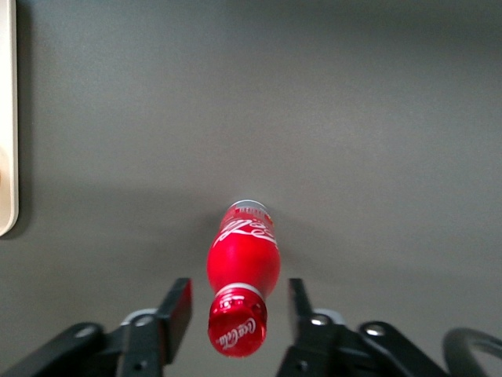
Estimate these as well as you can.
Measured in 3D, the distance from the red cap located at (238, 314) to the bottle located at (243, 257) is 4.4cm.
